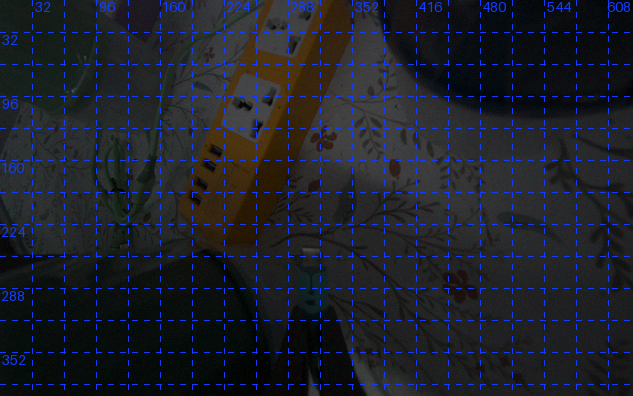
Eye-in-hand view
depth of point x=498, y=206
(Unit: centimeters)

10.4

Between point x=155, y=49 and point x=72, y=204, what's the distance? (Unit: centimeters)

20.0

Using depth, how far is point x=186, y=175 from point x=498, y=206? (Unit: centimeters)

21.9

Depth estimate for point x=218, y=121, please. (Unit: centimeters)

14.2

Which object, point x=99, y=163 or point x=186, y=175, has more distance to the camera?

point x=99, y=163

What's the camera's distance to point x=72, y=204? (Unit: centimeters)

26.7

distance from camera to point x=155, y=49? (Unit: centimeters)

24.3

